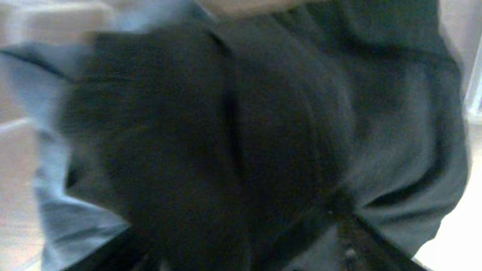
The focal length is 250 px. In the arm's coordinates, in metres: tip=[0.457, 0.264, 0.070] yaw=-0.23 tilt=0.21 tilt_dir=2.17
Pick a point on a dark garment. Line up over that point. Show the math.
Dark garment: at (261, 129)
Spot straight below the gripper: (242, 210)
Gap right in the picture ≈ 0.006 m
Gap up in the picture ≈ 0.030 m
Picture right, in the arm's axes = (cos(yaw), sin(yaw)) = (cos(-0.23), sin(-0.23)) = (0.974, -0.228)
Picture up, in the arm's axes = (-sin(yaw), cos(yaw)) = (0.228, 0.974)
Move = gap right × picture right + gap up × picture up = 0.006 × (0.974, -0.228) + 0.030 × (0.228, 0.974) = (0.013, 0.028) m
Goal = tip + move = (0.457, 0.264) + (0.013, 0.028) = (0.470, 0.292) m
Distance to move = √(0.013² + 0.028²) = 0.031 m
Lined up already (within 0.02 m)? 0.031 ≥ 0.02, so no
